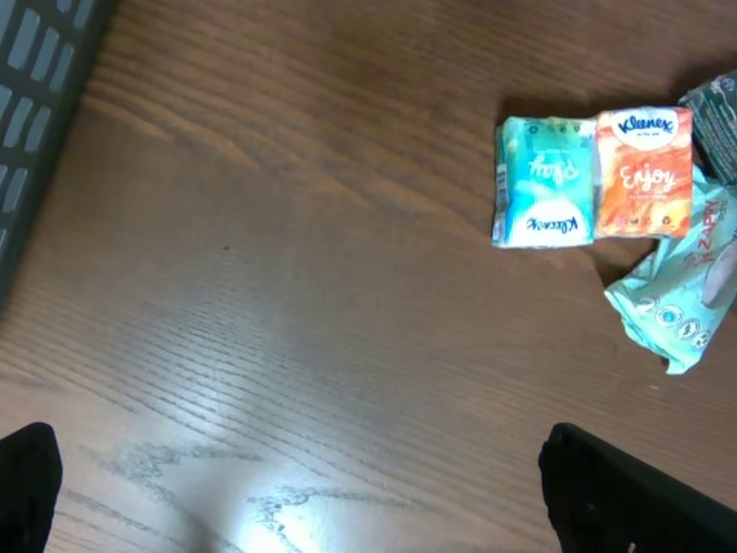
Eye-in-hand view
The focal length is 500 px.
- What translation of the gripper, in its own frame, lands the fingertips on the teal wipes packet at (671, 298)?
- Right 21.6 centimeters, then down 6.3 centimeters, then forward 17.9 centimeters.
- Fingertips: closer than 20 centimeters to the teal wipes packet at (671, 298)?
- No.
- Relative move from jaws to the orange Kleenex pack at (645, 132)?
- Right 19.9 centimeters, then up 2.3 centimeters, then forward 21.8 centimeters.
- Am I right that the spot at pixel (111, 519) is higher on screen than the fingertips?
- No.
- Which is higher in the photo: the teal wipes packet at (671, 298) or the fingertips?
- The teal wipes packet at (671, 298).
